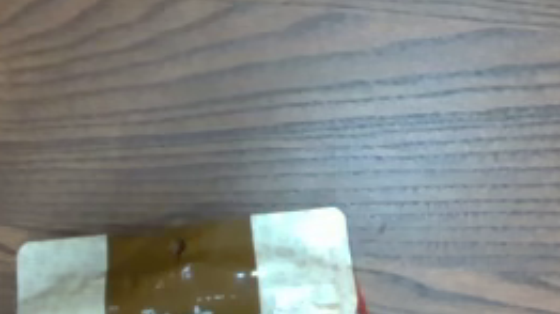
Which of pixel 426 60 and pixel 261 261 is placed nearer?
pixel 261 261

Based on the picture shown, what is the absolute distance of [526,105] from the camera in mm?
346

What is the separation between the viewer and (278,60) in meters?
0.343

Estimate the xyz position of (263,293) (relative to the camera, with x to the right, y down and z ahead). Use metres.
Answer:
(-0.008, 0.061, 0.312)

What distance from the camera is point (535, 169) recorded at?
1.128 feet

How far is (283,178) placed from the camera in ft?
1.111

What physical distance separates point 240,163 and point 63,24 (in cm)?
11.3

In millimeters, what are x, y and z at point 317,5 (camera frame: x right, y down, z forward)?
(18, -76, 347)

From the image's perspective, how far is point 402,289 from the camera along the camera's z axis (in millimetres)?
337

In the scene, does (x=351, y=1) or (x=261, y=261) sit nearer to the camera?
(x=261, y=261)

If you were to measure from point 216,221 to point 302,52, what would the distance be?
93 mm

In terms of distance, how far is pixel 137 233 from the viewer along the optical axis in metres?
0.333

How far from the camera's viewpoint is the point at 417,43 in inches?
13.66

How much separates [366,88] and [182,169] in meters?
0.098

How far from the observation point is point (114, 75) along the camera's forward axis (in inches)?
13.36

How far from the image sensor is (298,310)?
31.3cm

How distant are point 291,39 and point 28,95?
5.25 inches

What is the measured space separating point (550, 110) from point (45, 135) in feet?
0.812

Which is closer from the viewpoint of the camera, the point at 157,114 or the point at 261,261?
the point at 261,261

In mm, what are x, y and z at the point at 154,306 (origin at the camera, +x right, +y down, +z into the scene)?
(-56, 67, 308)

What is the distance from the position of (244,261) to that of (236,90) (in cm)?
8.4
